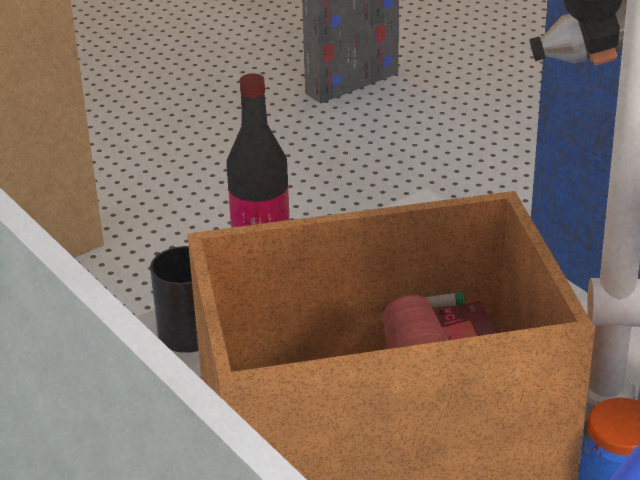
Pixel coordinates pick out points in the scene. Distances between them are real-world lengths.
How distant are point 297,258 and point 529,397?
317 mm

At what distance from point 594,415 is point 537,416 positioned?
6.8 centimetres

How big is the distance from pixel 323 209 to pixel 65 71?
698mm

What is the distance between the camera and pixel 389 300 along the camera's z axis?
5.393ft

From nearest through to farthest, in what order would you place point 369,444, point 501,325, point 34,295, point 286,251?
1. point 34,295
2. point 369,444
3. point 286,251
4. point 501,325

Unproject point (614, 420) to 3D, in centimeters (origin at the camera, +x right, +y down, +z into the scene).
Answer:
(31.0, 19.0, 146.7)

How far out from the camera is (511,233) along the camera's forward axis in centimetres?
159.6

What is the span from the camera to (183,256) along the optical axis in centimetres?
173.5

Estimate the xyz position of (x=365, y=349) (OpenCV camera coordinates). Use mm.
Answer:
(55, 132, 1679)

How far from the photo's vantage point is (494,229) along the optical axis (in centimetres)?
161.5

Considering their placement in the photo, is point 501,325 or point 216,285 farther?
point 501,325

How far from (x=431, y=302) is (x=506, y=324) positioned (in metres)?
0.122

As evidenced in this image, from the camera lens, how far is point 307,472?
1.431m

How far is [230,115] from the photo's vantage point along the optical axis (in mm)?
3560

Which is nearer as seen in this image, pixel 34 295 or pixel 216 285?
pixel 34 295

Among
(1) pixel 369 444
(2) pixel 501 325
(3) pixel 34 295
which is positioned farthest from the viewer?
(2) pixel 501 325

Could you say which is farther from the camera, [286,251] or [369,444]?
[286,251]

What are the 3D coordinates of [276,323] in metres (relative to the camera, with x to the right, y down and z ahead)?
(-0.051, 0.098, 1.630)

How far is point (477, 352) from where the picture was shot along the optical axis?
1384mm

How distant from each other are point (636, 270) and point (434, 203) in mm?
240

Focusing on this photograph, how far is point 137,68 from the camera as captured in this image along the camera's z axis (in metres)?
3.782

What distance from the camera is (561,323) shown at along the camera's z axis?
4.782 feet

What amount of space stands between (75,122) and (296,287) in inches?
55.37
